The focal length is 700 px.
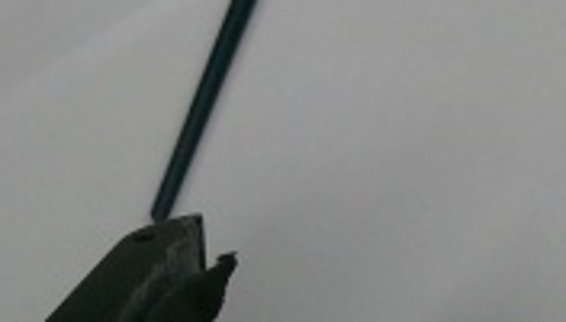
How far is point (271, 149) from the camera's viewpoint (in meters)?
0.21

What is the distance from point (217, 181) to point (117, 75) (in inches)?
2.13

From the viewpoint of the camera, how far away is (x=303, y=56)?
0.769ft

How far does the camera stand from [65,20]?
0.25 meters

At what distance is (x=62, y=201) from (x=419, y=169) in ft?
0.34

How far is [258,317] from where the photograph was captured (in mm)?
180

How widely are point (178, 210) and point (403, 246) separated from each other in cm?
6.4

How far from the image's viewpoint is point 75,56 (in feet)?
0.79

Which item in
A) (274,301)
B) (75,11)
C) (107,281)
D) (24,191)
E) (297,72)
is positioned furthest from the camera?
(75,11)

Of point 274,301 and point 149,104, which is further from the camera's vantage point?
point 149,104

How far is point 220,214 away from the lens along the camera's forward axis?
20.0 centimetres

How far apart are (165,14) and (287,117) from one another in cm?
6.2

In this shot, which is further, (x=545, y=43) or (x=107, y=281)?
(x=545, y=43)

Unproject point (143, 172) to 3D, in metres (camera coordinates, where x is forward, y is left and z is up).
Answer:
(0.211, 0.040, -0.004)

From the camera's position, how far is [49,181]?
0.692ft

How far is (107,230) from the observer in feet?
0.65

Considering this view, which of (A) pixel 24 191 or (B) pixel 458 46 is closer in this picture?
(A) pixel 24 191

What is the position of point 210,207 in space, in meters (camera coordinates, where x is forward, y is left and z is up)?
(0.201, 0.020, -0.014)

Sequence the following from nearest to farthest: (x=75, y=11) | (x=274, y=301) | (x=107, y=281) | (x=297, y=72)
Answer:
(x=107, y=281), (x=274, y=301), (x=297, y=72), (x=75, y=11)

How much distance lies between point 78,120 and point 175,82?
0.03 metres

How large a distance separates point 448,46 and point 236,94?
0.07 meters

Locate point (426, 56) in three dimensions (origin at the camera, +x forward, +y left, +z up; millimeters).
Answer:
(231, -48, 34)

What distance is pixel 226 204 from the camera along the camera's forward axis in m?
0.20
